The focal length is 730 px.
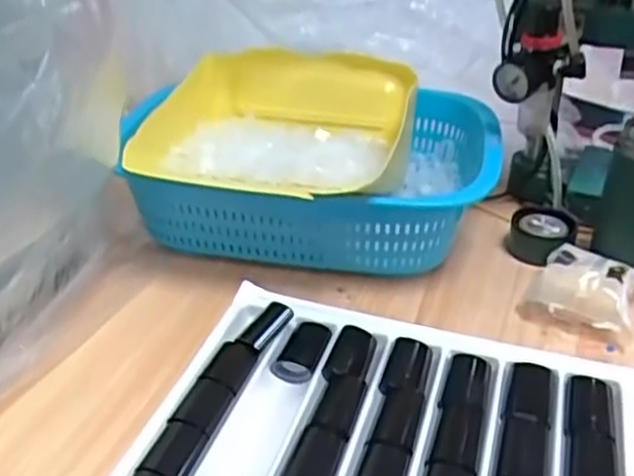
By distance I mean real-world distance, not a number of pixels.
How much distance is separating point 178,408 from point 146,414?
0.03 metres

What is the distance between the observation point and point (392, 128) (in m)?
0.85

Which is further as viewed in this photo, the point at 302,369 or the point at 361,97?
the point at 361,97

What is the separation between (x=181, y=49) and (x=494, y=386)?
0.74m

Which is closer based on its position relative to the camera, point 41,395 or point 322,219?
point 41,395

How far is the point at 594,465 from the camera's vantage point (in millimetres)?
499

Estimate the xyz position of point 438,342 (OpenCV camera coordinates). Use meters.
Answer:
(0.099, 0.085, 0.599)

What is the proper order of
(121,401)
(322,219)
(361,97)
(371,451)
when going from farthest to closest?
(361,97) → (322,219) → (121,401) → (371,451)

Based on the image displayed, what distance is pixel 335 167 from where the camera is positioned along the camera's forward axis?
72.5 centimetres

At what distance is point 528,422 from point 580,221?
29.9cm

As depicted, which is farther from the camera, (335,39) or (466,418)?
(335,39)

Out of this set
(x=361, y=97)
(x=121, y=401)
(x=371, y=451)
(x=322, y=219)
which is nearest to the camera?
(x=371, y=451)

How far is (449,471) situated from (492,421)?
0.207 feet

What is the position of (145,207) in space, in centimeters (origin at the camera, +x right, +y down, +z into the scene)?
(-17.3, -3.1, 72.7)

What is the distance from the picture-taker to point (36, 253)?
1.884 ft

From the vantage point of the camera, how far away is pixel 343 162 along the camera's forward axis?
2.442 feet

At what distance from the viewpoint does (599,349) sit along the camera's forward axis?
628 millimetres

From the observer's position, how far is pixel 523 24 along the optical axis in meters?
0.79

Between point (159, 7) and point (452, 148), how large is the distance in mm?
530

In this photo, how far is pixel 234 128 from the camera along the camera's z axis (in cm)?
79.7

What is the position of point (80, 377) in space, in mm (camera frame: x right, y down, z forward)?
(-190, 113, 580)

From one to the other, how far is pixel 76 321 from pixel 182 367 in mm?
120

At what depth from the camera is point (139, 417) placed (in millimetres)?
539
